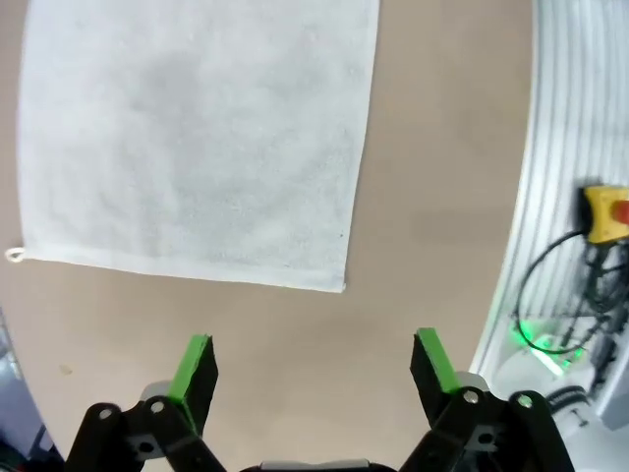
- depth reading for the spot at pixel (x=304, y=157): 11.4 inches.
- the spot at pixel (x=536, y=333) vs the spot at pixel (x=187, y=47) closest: The spot at pixel (x=187, y=47).
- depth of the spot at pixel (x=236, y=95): 10.7 inches.
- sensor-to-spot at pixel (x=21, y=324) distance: 13.6 inches.
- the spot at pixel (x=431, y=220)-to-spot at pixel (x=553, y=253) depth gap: 6.2 inches.
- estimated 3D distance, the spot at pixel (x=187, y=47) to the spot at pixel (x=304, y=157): 5.5 inches.
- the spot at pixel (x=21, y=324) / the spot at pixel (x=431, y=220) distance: 19.9 inches.
